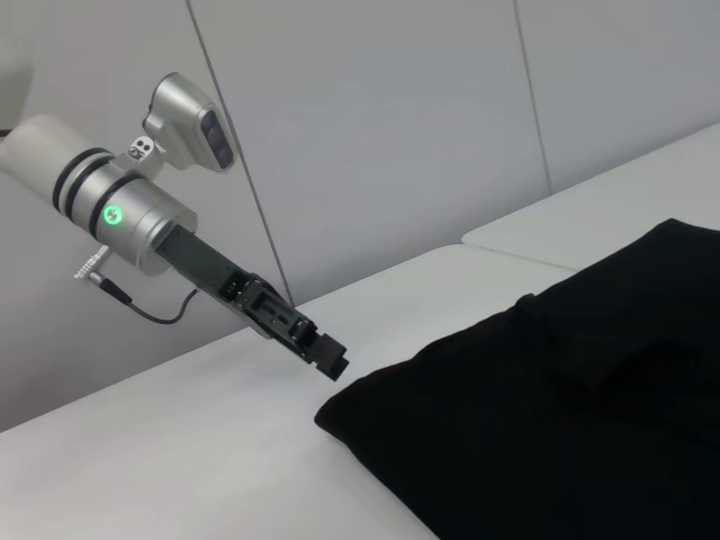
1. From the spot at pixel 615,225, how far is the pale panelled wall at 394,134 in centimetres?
28.5 cm
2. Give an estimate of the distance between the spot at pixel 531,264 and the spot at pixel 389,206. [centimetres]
22.9 cm
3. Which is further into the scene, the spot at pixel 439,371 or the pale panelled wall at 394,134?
The pale panelled wall at 394,134
